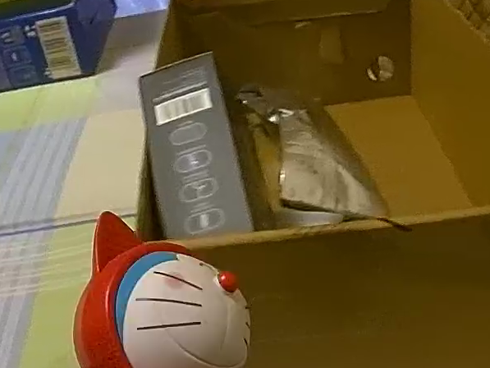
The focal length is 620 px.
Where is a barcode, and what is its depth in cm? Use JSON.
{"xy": [175, 108], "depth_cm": 30.9}
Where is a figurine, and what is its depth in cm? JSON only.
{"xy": [162, 327], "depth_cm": 12.6}
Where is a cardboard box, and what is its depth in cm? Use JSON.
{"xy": [462, 294], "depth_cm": 25.1}
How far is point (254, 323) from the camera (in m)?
0.27
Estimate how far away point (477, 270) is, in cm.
24.3
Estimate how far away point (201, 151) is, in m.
0.29
